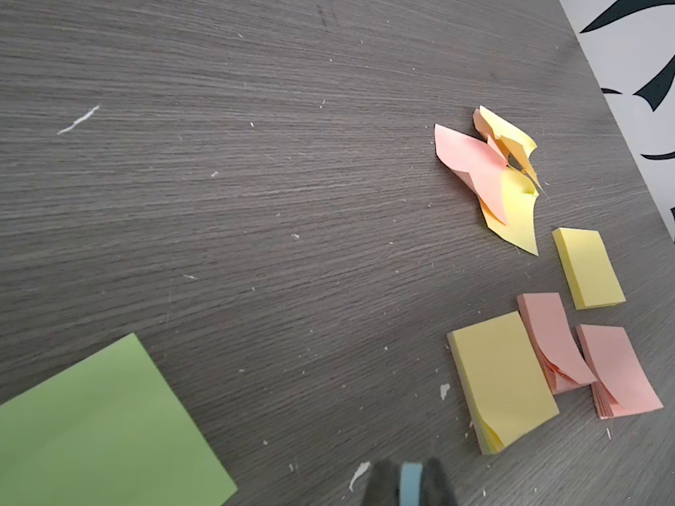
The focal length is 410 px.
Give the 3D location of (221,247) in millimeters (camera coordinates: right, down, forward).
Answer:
(-57, -3, 224)

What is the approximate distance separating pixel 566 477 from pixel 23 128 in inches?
14.69

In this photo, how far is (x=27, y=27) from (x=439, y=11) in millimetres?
350

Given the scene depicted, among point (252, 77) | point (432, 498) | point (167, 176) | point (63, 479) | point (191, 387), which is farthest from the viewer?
point (252, 77)

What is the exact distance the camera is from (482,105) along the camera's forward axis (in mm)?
399

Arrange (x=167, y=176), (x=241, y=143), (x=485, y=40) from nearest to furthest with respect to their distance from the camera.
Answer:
(x=167, y=176), (x=241, y=143), (x=485, y=40)

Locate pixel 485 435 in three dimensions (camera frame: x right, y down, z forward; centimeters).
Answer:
(9.5, 10.9, 25.1)

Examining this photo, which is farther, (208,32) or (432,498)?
(208,32)

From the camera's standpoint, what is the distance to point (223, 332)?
8.25 inches

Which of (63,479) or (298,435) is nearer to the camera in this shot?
(63,479)

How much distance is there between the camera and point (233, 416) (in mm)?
199

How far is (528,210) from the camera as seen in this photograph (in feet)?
1.207

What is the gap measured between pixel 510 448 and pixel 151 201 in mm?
260

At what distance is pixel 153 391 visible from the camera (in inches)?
7.30

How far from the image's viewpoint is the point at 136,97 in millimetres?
232

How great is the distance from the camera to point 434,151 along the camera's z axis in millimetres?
335

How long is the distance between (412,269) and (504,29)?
37.5 centimetres

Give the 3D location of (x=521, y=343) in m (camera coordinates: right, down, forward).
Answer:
(0.140, 0.064, 0.293)

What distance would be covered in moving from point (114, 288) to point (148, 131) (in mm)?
79

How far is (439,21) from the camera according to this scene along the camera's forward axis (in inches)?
16.26

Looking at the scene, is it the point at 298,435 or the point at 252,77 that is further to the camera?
the point at 252,77

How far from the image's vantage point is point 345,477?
0.210m

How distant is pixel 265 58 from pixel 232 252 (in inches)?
5.22
